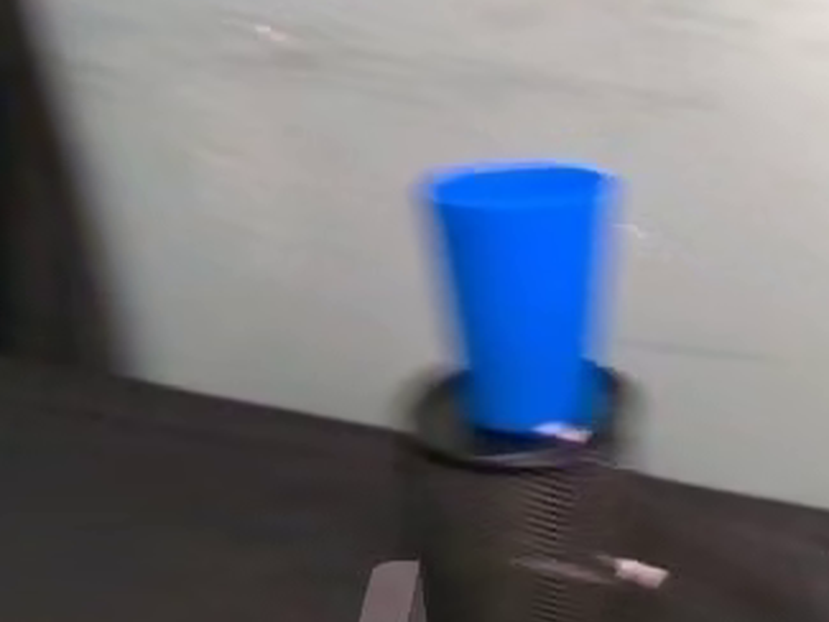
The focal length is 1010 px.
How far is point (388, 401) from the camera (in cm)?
90.9
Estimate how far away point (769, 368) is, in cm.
73.7
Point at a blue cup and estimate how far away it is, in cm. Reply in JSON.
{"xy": [524, 225], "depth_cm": 30.5}
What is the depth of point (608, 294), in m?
0.776
